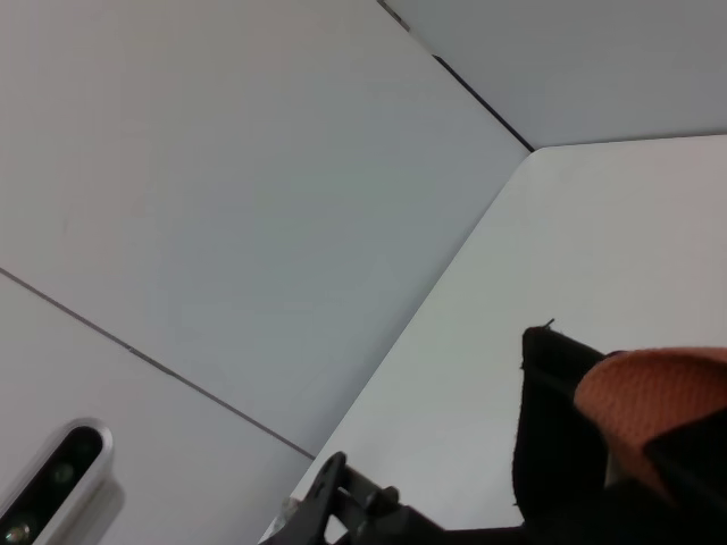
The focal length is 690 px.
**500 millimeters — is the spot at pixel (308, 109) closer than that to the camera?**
no

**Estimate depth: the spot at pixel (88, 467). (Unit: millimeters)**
About 387 millimeters.

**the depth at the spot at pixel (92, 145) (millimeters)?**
591 millimeters, roughly.

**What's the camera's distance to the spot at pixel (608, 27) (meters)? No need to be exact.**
Looks like 0.50 meters.

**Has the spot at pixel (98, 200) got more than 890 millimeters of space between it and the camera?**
no

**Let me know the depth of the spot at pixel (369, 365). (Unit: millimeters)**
Looks like 724 millimeters.

